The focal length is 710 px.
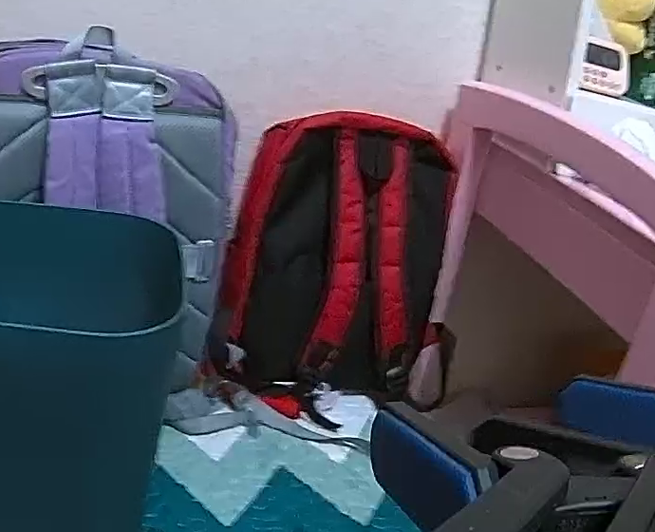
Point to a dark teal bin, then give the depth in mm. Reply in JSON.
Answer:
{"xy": [30, 396], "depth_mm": 435}

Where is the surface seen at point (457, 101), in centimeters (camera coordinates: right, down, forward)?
(18.8, -22.5, 97.2)

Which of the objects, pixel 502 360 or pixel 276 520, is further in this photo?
pixel 502 360

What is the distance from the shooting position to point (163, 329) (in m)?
0.451

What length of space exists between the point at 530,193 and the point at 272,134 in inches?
12.86

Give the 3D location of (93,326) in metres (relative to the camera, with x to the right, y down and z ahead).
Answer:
(-0.223, 0.059, 0.657)

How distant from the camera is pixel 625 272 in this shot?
2.155ft

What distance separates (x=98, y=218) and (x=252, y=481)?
347 mm

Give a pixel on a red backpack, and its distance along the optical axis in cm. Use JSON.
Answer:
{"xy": [348, 254], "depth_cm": 88.9}

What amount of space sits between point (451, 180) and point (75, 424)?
0.623m

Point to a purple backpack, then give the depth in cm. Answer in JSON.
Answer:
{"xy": [87, 140], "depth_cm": 65.9}

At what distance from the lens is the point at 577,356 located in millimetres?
1238

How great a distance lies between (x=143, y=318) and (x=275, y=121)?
37.1 centimetres

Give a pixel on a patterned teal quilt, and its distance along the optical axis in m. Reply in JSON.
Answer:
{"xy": [282, 510], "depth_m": 0.738}

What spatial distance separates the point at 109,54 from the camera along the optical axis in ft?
2.136

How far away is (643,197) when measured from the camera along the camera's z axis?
598mm

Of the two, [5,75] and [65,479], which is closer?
[65,479]

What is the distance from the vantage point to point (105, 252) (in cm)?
63.5

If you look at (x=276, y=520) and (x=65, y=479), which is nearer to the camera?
(x=65, y=479)

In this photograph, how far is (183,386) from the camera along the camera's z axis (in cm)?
85.4

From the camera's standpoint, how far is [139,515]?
1.787ft
